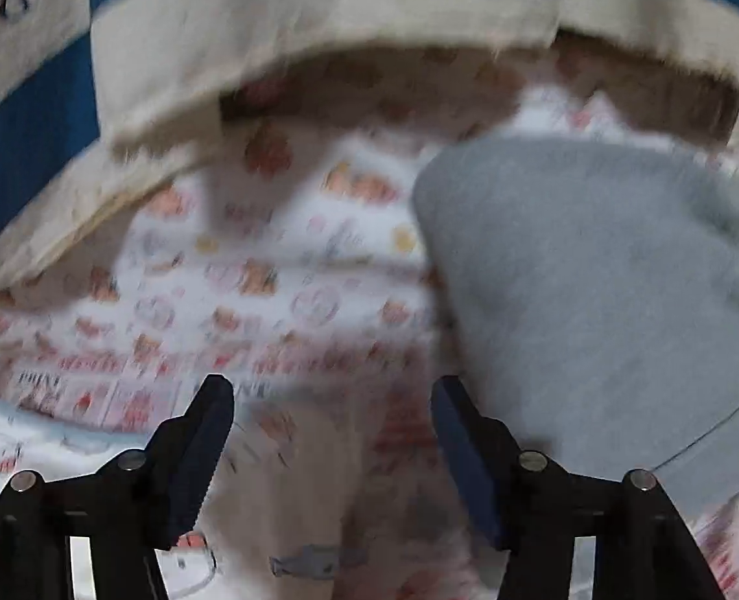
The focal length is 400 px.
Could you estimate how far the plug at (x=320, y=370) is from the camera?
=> can't see any plug
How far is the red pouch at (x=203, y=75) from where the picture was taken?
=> not found
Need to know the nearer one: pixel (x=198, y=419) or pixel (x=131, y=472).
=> pixel (x=131, y=472)
